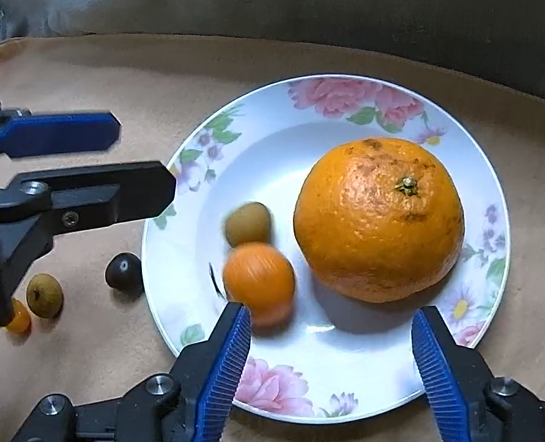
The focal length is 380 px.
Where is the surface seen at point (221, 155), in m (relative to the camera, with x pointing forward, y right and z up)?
(0.209, -0.029, 0.036)

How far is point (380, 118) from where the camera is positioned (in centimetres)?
19.5

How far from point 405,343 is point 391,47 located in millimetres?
173

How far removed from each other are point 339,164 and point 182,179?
0.308 ft

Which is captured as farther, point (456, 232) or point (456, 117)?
point (456, 117)

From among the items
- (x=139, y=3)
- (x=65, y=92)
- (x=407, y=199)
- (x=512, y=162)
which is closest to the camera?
(x=407, y=199)

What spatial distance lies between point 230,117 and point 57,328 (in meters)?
0.179

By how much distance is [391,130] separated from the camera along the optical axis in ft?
0.630

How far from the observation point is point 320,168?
155 mm

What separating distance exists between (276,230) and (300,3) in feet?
0.449

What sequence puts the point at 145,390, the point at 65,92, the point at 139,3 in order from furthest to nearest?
the point at 65,92 → the point at 139,3 → the point at 145,390

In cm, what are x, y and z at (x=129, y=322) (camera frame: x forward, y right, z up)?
(20.6, -8.5, -5.9)

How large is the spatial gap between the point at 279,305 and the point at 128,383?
0.108 m

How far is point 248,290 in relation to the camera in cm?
16.0

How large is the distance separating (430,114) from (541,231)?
0.285 feet

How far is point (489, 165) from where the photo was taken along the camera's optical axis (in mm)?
157

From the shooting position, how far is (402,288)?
0.458ft

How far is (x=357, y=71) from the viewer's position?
22.1 cm

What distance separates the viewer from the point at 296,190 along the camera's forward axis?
207 millimetres

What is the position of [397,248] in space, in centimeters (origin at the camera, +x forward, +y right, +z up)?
(13.1, 4.5, -1.0)

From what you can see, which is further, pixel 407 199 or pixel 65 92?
pixel 65 92

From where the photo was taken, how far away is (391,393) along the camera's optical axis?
134mm

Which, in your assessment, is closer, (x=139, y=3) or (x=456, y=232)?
(x=456, y=232)
